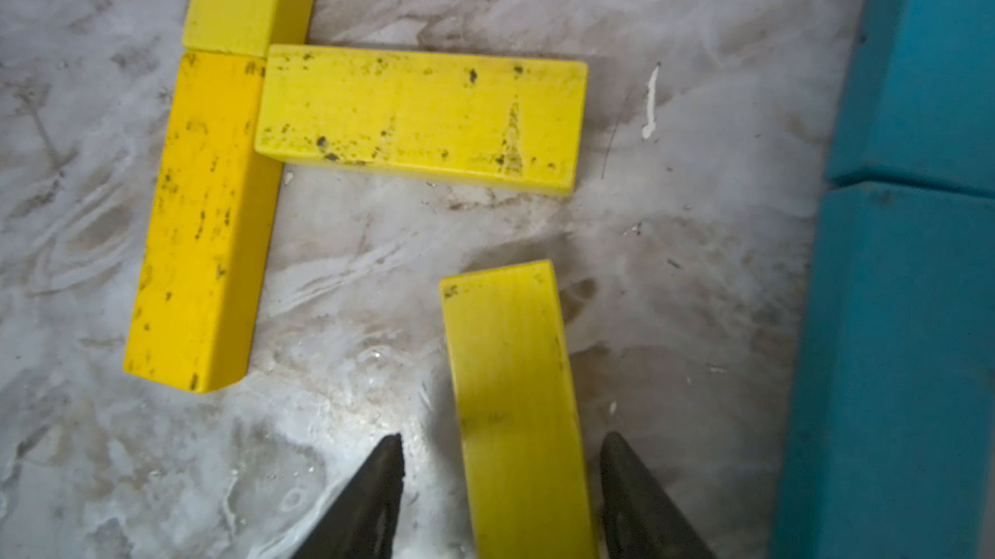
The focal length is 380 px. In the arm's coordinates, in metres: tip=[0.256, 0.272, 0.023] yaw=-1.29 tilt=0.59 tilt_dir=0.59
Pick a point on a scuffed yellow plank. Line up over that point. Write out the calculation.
Scuffed yellow plank: at (422, 116)
Going straight down, the gripper lands at: (505, 455)
Gap right in the image ≈ -0.022 m
Gap up in the image ≈ 0.080 m
Image right, in the arm's axes = (cos(yaw), sin(yaw)) = (cos(-1.29), sin(-1.29)) = (0.277, -0.961)
Image up, in the arm's axes = (-sin(yaw), cos(yaw)) = (0.961, 0.277)
Move = gap right · image right + gap up · image up = -0.022 · (0.277, -0.961) + 0.080 · (0.961, 0.277) = (0.071, 0.043) m
Target = tip + move = (0.256, 0.272) + (0.071, 0.043) = (0.327, 0.315) m
Distance to move = √(0.071² + 0.043²) = 0.083 m
Lined up to begin with (within 0.02 m)? 0.083 ≥ 0.02, so no
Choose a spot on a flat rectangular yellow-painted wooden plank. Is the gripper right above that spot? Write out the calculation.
Flat rectangular yellow-painted wooden plank: at (514, 401)
Going straight down, the gripper lands at: (505, 455)
Gap right in the image ≈ 0.003 m
Gap up in the image ≈ 0.015 m
Image right, in the arm's axes = (cos(yaw), sin(yaw)) = (cos(-1.29), sin(-1.29)) = (0.277, -0.961)
Image up, in the arm's axes = (-sin(yaw), cos(yaw)) = (0.961, 0.277)
Move = gap right · image right + gap up · image up = 0.003 · (0.277, -0.961) + 0.015 · (0.961, 0.277) = (0.015, 0.001) m
Target = tip + move = (0.256, 0.272) + (0.015, 0.001) = (0.271, 0.273) m
Distance to move = √(0.015² + 0.001²) = 0.015 m
Lined up (within 0.02 m)? 0.015 < 0.02, so yes
